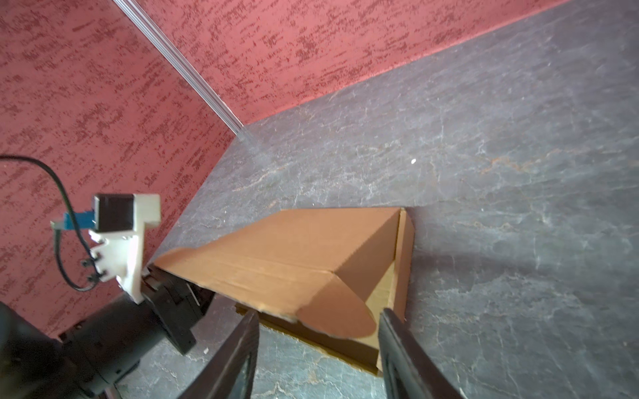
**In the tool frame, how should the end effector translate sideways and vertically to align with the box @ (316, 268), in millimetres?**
right: 2, down: 21

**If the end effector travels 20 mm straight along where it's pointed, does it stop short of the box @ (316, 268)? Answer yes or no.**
yes

